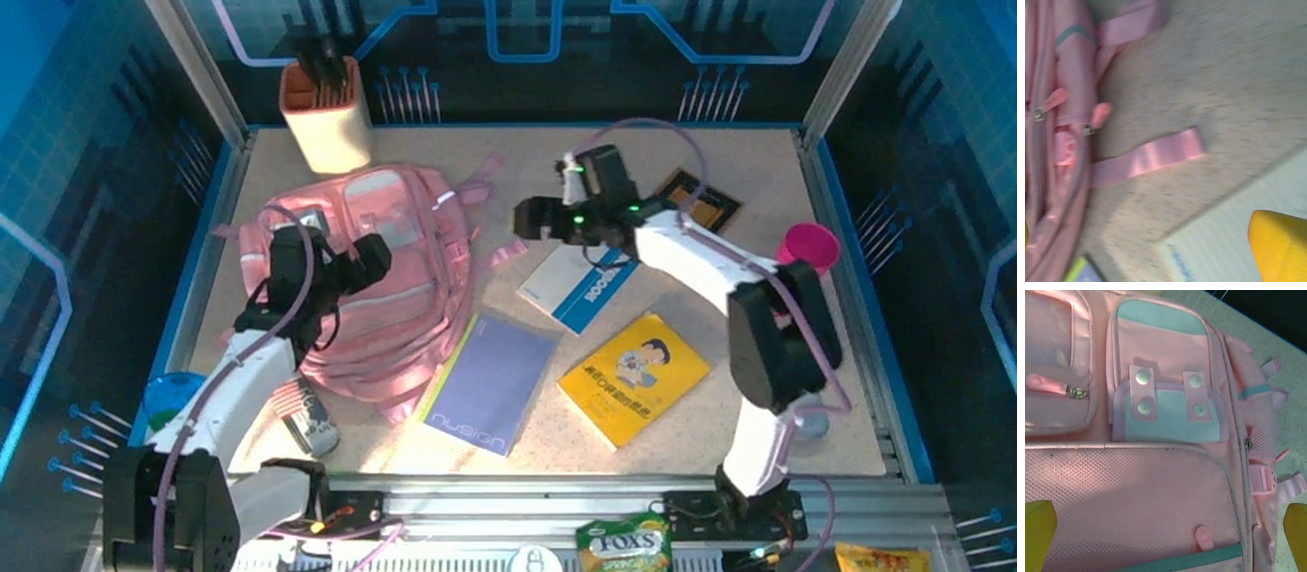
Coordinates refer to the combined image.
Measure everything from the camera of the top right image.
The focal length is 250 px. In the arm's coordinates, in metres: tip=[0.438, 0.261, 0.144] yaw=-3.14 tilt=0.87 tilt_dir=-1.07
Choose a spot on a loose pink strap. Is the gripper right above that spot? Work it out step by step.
Loose pink strap: at (1152, 157)
Going straight down, the gripper lands at: (1215, 211)
Error right in the picture ~ -0.051 m
Error up in the picture ~ 0.047 m
Picture right, in the arm's axes = (cos(yaw), sin(yaw)) = (cos(-3.14), sin(-3.14)) = (-1.000, -0.002)
Picture up, in the arm's axes = (-sin(yaw), cos(yaw)) = (0.002, -1.000)
Move = error right * picture right + error up * picture up = -0.051 * (-1.000, -0.002) + 0.047 * (0.002, -1.000) = (0.051, -0.047) m
New position = tip + move = (0.438, 0.261) + (0.051, -0.047) = (0.489, 0.214) m
Distance to move = sqrt(0.051**2 + (-0.047)**2) = 0.069 m
Lined up (within 0.02 m)? 0.069 >= 0.02, so no
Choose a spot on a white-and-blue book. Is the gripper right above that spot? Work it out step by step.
White-and-blue book: at (1235, 237)
Going straight down, the gripper lands at: (1215, 211)
Error right in the picture ~ 0.013 m
Error up in the picture ~ -0.019 m
Picture right, in the arm's axes = (cos(yaw), sin(yaw)) = (cos(-3.14), sin(-3.14)) = (-1.000, -0.002)
Picture up, in the arm's axes = (-sin(yaw), cos(yaw)) = (0.002, -1.000)
Move = error right * picture right + error up * picture up = 0.013 * (-1.000, -0.002) + (-0.019) * (0.002, -1.000) = (-0.013, 0.019) m
New position = tip + move = (0.438, 0.261) + (-0.013, 0.019) = (0.425, 0.280) m
Distance to move = sqrt((-0.013)**2 + 0.019**2) = 0.023 m
Lined up (within 0.02 m)? 0.023 >= 0.02, so no
